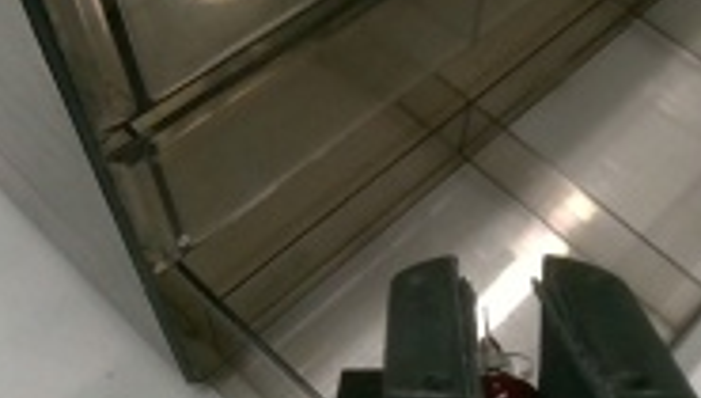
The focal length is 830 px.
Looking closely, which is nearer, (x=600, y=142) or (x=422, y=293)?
(x=422, y=293)

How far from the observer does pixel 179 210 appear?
124 mm

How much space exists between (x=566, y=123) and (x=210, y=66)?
0.118 m

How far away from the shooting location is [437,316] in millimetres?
90

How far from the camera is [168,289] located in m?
0.134

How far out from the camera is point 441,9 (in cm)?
14.9

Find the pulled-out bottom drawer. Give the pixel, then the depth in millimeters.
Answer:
[672, 149], 200 millimeters

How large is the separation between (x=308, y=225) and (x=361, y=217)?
20mm

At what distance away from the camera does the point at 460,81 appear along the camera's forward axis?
0.561 feet

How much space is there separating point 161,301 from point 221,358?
1.20 inches

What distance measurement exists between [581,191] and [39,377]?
0.125 metres

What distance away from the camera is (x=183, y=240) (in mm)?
129

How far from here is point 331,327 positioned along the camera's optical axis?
0.171m

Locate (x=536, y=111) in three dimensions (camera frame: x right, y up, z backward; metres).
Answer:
(0.047, 0.022, -0.207)

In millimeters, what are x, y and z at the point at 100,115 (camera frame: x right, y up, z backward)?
(-29, 10, -101)

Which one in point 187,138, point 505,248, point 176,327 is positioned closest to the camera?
point 187,138

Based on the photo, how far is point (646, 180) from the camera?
195mm
